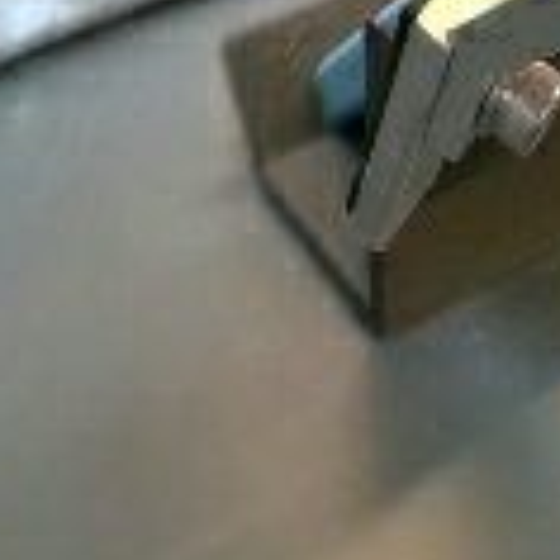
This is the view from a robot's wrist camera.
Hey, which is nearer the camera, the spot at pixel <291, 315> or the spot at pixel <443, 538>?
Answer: It's the spot at pixel <443, 538>.
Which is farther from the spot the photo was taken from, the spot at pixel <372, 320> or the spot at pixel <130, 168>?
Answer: The spot at pixel <130, 168> lies farther out.
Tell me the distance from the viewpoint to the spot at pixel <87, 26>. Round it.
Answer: Somewhere near 15 in.
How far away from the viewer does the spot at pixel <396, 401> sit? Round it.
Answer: 8 in, roughly.
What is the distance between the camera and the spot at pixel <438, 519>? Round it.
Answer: That's 8 in.
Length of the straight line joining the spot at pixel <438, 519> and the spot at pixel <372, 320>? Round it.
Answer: About 2 in, straight-line.
